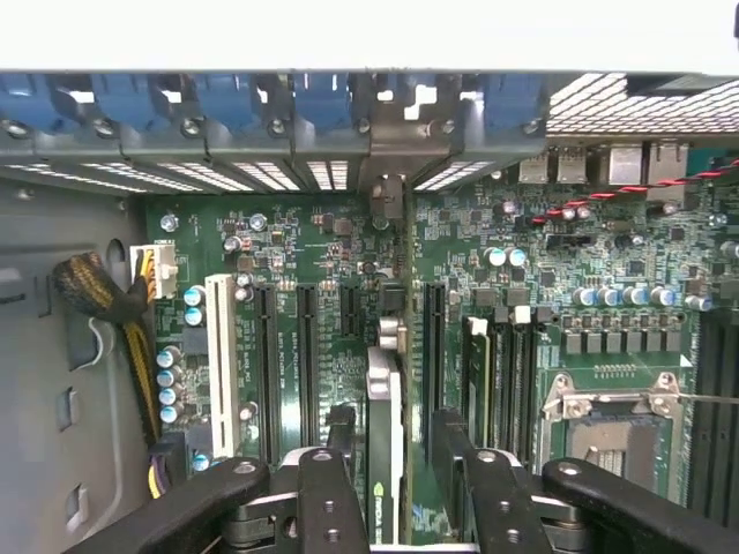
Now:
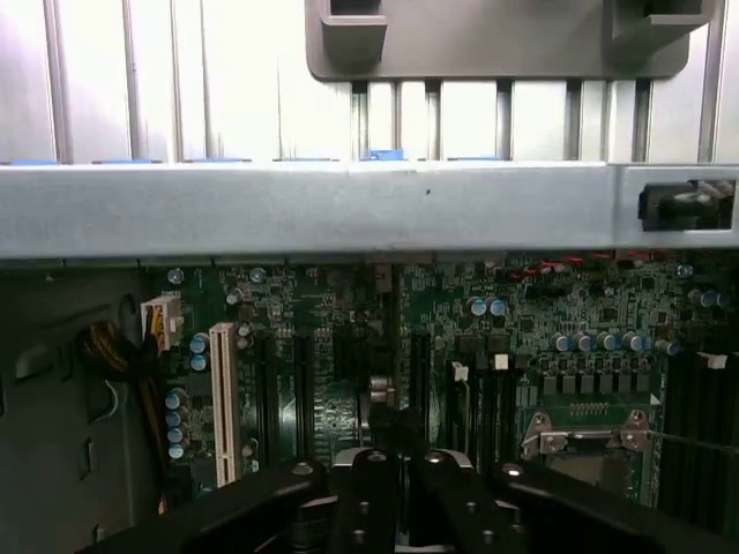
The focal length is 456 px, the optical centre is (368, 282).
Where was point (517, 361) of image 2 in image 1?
[540, 314]
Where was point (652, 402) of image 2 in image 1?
[683, 364]
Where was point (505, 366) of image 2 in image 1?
[526, 319]
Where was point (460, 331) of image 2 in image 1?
[476, 285]
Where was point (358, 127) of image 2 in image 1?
hidden
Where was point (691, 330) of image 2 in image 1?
[724, 286]
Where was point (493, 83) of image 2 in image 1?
hidden
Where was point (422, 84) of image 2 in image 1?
hidden
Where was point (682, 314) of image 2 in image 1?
[715, 268]
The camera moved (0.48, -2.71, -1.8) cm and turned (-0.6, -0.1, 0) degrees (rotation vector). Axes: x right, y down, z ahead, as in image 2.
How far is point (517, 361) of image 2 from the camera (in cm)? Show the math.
In image 1: (540, 314)
Lens distortion: small
Without the rotation = (540, 314) rotated by (0.6, 0.1, 0) degrees = (541, 309)
Shift in y = 309 - 361 = -52 px
Pixels from centre = 309 - 282 = 27 px
Depth = (focal length · move down - pixels from centre · move ahead) / shift = (456 · (-2.71) - 27 · (-1.8)) / (-52) = (-1235.76 - (-48.6)) / (-52) = -1187.16 / (-52) = 22.8 cm
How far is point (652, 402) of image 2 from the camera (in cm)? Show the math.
In image 1: (683, 364)
Lens distortion: small
Without the rotation = (683, 364) rotated by (0.6, 0.1, 0) degrees = (684, 359)
Shift in y = 359 - 402 = -43 px
Pixels from centre = 359 - 282 = 77 px
Depth = (focal length · move down - pixels from centre · move ahead) / shift = (456 · (-2.71) - 77 · (-1.8)) / (-43) = (-1235.76 - (-138.6)) / (-43) = -1097.16 / (-43) = 25.5 cm
